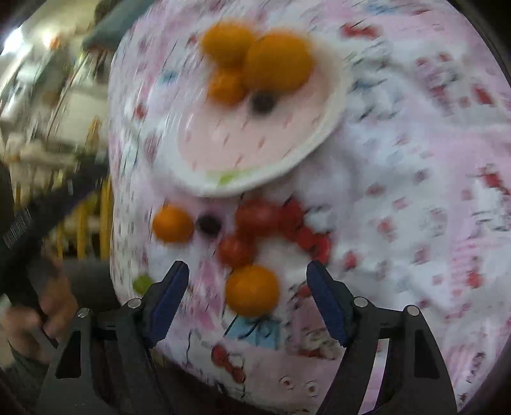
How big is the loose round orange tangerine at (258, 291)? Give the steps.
Physical size ≈ 4.0 cm
Edge pixels: (224, 291), (280, 291)
Size in the image = 280 - 224 = 56 px
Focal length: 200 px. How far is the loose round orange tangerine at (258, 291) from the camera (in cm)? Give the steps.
Depth = focal length × physical size / size in the image = 200 × 4.0 / 56 = 14.3 cm
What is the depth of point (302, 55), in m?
0.12
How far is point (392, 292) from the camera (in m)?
0.09
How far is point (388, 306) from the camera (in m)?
0.09
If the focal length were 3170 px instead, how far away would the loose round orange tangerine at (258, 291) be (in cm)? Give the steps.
Depth = focal length × physical size / size in the image = 3170 × 4.0 / 56 = 226.4 cm
